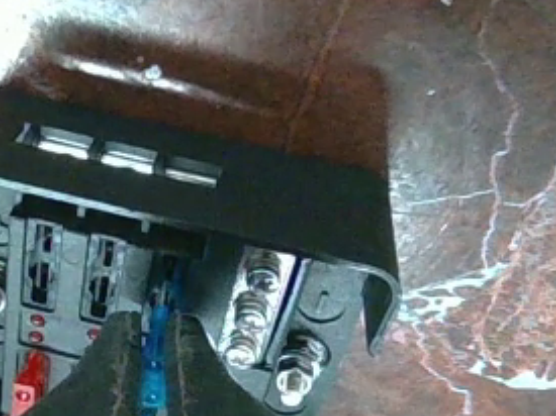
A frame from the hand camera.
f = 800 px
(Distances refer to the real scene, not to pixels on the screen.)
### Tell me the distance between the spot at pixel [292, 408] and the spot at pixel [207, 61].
0.075 metres

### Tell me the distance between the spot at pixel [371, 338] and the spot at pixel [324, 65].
0.051 metres

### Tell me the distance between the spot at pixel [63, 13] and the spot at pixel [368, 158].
0.066 metres

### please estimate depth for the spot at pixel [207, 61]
0.153 metres

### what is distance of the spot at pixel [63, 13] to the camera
0.148 metres

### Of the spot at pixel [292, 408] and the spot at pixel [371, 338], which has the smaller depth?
the spot at pixel [371, 338]

